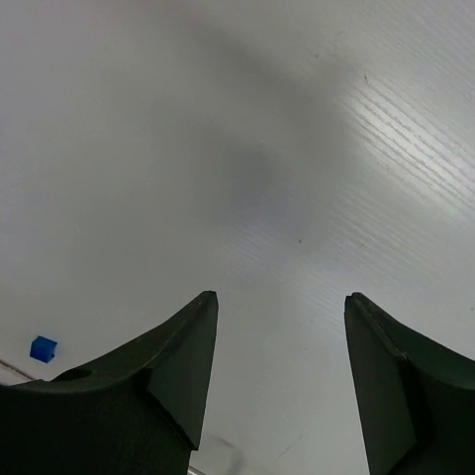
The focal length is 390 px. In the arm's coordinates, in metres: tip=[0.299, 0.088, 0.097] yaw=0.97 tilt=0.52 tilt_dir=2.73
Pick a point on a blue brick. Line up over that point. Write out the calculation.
Blue brick: pixel (44, 346)
Spot straight below the gripper: (300, 216)
Offset right in the image ≈ -0.201 m
Offset up in the image ≈ -0.111 m
Image right, in the arm's axes = (cos(yaw), sin(yaw)) = (cos(0.97), sin(0.97)) = (0.565, 0.825)
Image up, in the arm's axes = (-sin(yaw), cos(yaw)) = (-0.825, 0.565)
Move = offset right × image right + offset up × image up = -0.201 × (0.565, 0.825) + (-0.111) × (-0.825, 0.565) = (-0.022, -0.229) m
Goal = tip + move = (0.299, 0.088) + (-0.022, -0.229) = (0.277, -0.141) m
Distance to move = √((-0.022)² + (-0.229)²) = 0.230 m
Already lined up (within 0.02 m)? 0.230 ≥ 0.02, so no
